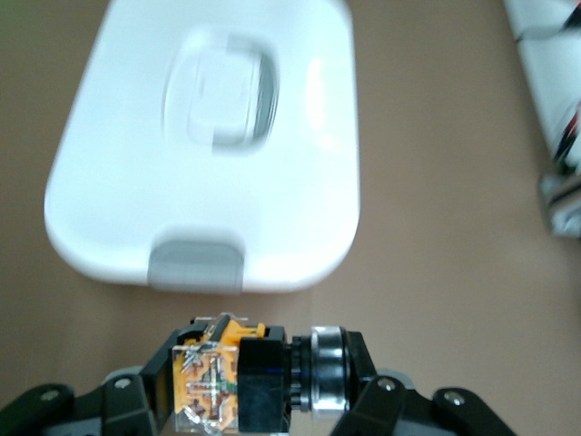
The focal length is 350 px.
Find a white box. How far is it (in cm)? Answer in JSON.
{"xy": [210, 145], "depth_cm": 28.3}
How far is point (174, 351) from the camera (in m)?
0.133
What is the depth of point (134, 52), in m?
0.316
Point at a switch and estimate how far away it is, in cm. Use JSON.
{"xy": [242, 378], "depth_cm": 11.7}
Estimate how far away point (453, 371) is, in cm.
38.5
